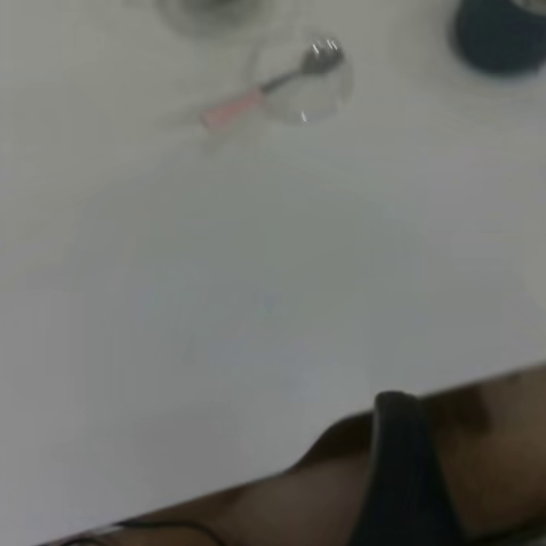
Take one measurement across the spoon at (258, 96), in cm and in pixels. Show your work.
Actual size ≈ 13.0 cm
Opposite edges: (209, 128), (339, 46)
Apparent size = √((339 - 209)² + (128 - 46)²) = 154 px
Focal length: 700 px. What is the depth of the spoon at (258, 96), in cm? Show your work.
Distance = focal length · actual size / apparent size = 700 · 13.0 / 154 = 59.1 cm
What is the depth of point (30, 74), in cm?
56.2
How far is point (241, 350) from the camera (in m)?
0.51
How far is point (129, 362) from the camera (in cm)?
50.6
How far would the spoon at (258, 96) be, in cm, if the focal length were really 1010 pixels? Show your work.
Distance = focal length · actual size / apparent size = 1010 · 13.0 / 154 = 85.3 cm
